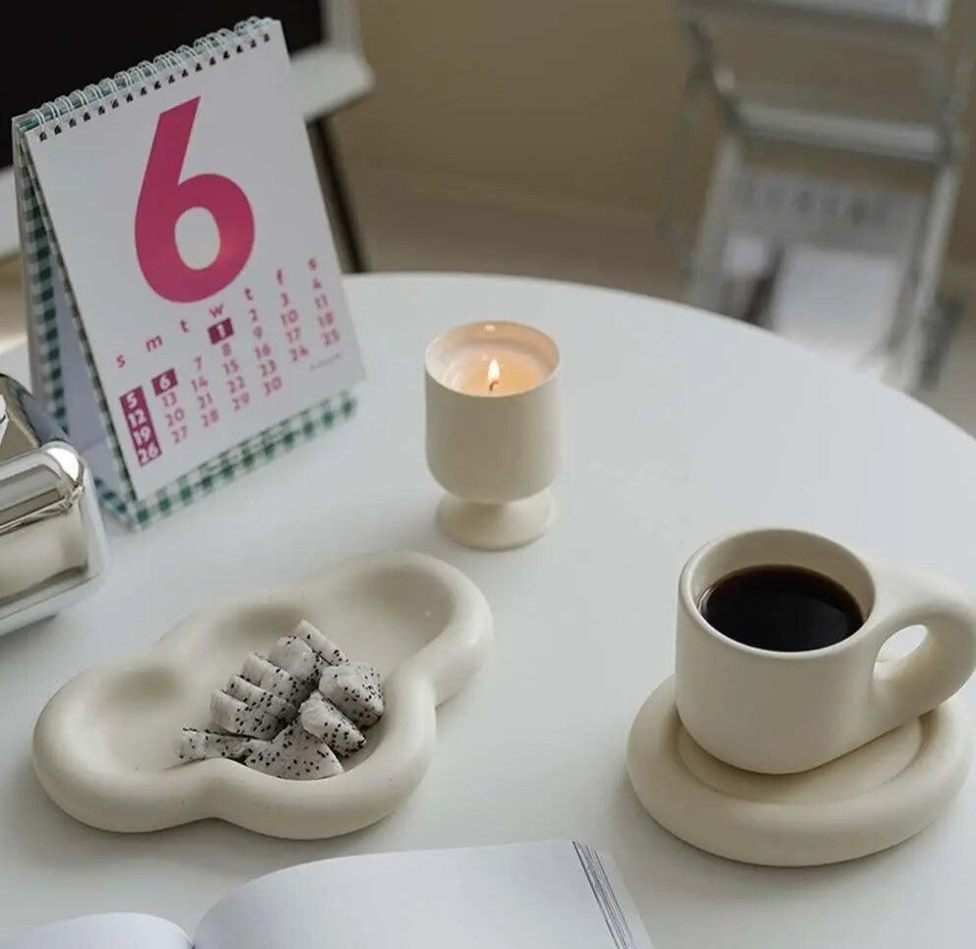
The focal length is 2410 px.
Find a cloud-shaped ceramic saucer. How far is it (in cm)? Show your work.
Location: (199, 659)
Edge pixels: (45, 785), (490, 623)
Size in the image = √((490 − 45)² + (785 − 623)²) = 474 px
True size ≈ 18.7 cm
Distance from the camera = focal length × true size ÷ size in the image = 2410 × 18.7 ÷ 474 = 95.1 cm
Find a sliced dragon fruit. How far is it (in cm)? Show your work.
Location: (295, 756)
Edge pixels: (249, 754), (337, 758)
Size in the image = √((337 − 249)² + (758 − 754)²) = 88 px
True size ≈ 3.4 cm
Distance from the camera = focal length × true size ÷ size in the image = 2410 × 3.4 ÷ 88 = 93.1 cm
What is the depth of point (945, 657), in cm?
89.4
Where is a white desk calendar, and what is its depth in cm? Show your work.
Location: (183, 270)
Edge pixels: (175, 54), (187, 503)
Size in the image = √((187 − 175)² + (503 − 54)²) = 449 px
True size ≈ 19.6 cm
Distance from the camera = focal length × true size ÷ size in the image = 2410 × 19.6 ÷ 449 = 105.2 cm
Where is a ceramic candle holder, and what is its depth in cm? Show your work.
Location: (494, 433)
Edge pixels: (490, 323), (496, 549)
Size in the image = √((496 − 490)² + (549 − 323)²) = 226 px
True size ≈ 9.6 cm
Distance from the camera = focal length × true size ÷ size in the image = 2410 × 9.6 ÷ 226 = 102.4 cm
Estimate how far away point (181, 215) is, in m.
1.047
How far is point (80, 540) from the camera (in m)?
0.983
